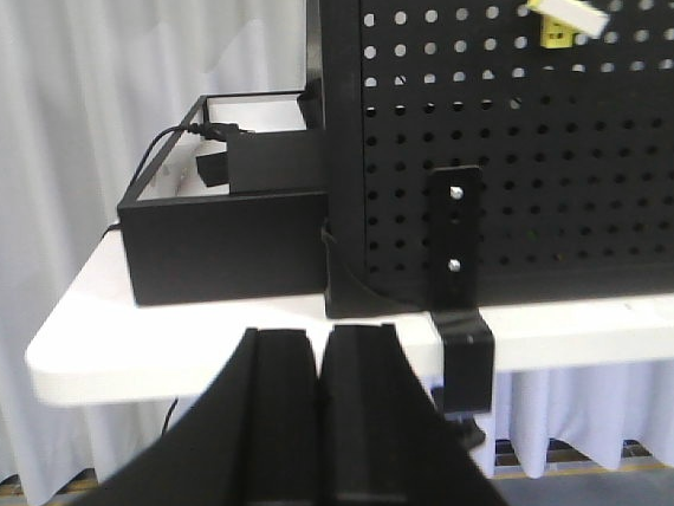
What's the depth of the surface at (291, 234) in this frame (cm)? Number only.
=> 37.5
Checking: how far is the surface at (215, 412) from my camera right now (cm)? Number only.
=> 8.3
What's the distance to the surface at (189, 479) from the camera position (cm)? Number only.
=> 6.8
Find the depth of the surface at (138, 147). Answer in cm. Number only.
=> 104.0
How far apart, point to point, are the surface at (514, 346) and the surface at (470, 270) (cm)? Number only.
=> 5.1
